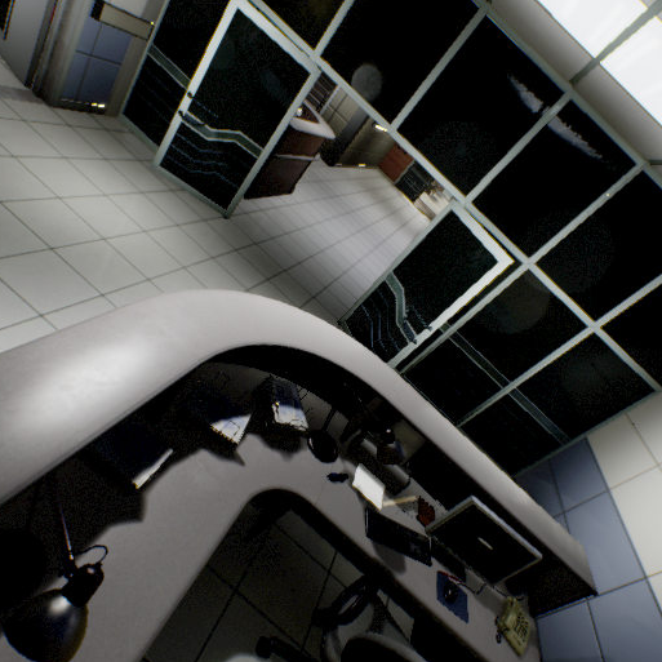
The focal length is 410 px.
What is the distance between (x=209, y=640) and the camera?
6.51ft

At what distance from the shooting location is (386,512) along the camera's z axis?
2.25 metres

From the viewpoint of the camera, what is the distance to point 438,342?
16.3ft

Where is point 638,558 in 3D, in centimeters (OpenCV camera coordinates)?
(249, 185, 326)

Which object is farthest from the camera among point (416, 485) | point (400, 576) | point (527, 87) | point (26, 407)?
point (527, 87)

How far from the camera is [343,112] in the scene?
10.8m

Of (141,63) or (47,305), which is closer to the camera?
(47,305)

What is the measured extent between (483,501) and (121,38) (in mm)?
5616

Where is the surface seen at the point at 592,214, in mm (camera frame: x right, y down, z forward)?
(2577, -1129, 4108)

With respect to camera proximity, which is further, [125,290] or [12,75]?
[12,75]

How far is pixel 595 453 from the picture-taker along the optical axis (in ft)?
14.7

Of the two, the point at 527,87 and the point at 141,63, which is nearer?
the point at 527,87

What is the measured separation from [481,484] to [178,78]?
5242 mm

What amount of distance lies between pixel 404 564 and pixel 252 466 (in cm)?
96

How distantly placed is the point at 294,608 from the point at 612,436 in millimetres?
3959

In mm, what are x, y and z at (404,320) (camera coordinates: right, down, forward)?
(800, -100, 4480)

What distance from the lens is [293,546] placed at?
8.68 ft

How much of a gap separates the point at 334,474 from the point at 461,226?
3.13m

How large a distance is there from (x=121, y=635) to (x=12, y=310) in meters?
2.17

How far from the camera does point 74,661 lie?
3.52ft

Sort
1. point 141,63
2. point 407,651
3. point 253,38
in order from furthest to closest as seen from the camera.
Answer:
point 141,63
point 253,38
point 407,651

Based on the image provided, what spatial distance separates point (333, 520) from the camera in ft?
6.48

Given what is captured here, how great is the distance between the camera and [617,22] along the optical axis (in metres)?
2.38
